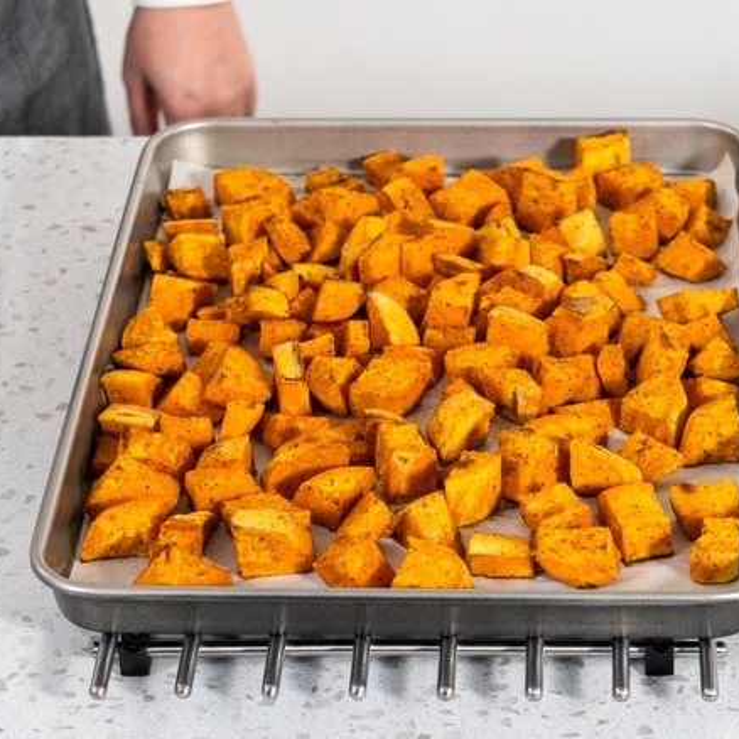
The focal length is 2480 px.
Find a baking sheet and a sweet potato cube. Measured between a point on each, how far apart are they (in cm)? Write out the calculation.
Baking sheet: pixel (510, 520), depth ≈ 116.8 cm
Sweet potato cube: pixel (183, 571), depth ≈ 110.0 cm
Gap in the image plane ≈ 14.8 cm
Depth gap = 116.8 - 110.0 = 6.8 cm
Straight-line distance = √(gap in the image plane² + depth gap²) = √(14.8² + 6.8²) = 16.3 cm
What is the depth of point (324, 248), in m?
1.345
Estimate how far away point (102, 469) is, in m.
1.200
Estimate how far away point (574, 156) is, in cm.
143.5
